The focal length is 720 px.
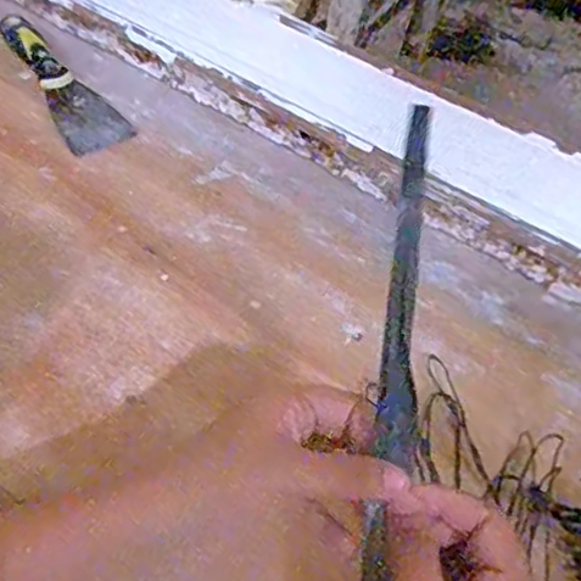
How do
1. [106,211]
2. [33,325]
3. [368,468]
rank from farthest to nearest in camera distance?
[106,211], [33,325], [368,468]

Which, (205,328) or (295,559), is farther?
(205,328)

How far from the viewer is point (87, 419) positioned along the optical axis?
0.423 meters

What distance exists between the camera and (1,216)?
1.651 feet

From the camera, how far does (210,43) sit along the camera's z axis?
626 mm

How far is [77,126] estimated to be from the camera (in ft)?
1.876

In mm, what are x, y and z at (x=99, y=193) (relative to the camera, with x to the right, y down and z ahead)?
(-148, -75, 533)

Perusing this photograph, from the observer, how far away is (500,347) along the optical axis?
512 millimetres

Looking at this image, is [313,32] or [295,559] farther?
[313,32]

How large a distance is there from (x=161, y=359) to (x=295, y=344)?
9.0cm

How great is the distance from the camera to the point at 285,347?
0.480 m

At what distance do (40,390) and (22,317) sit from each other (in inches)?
2.20

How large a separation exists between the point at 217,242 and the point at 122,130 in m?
0.139

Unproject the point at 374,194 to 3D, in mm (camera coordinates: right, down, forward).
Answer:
(63, -77, 571)

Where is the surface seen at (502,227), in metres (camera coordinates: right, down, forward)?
(0.143, -0.046, 0.517)

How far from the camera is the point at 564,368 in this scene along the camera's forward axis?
0.514 metres

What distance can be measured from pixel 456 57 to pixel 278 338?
1945 millimetres

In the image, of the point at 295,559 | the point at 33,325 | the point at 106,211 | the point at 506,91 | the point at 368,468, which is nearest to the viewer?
the point at 368,468

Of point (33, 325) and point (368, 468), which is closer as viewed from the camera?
point (368, 468)

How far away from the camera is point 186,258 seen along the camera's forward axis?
1.675 ft

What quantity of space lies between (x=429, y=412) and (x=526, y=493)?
0.068 metres

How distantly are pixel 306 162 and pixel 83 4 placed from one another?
24.7 cm

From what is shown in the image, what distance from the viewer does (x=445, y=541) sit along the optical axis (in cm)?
33.4
